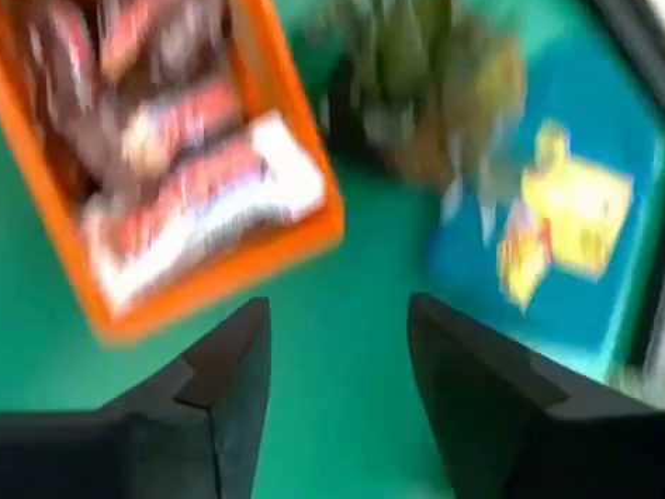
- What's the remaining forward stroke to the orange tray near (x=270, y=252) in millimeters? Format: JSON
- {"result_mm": 82}
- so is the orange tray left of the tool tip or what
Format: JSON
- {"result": true}
